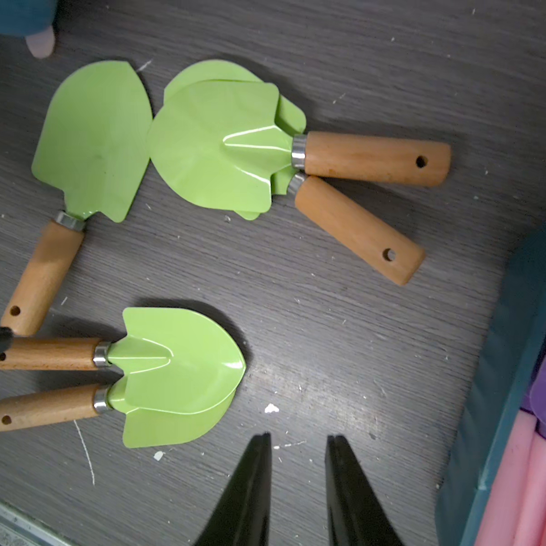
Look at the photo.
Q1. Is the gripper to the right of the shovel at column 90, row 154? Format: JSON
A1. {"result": true}

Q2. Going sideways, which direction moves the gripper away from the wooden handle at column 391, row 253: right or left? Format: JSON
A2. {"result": "left"}

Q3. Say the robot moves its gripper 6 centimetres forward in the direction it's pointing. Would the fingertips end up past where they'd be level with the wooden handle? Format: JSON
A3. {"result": false}

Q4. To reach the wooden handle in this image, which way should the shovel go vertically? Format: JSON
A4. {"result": "down"}

